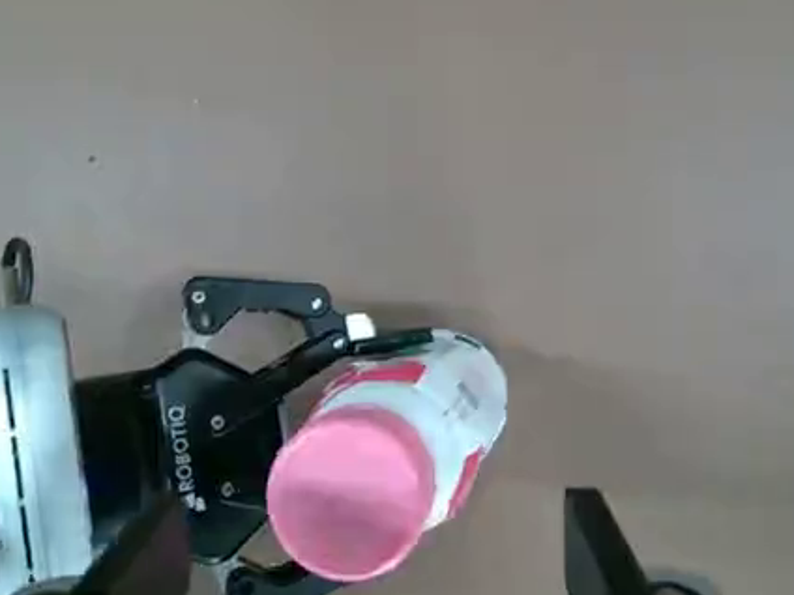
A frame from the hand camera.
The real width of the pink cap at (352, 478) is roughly 1.7 inches.
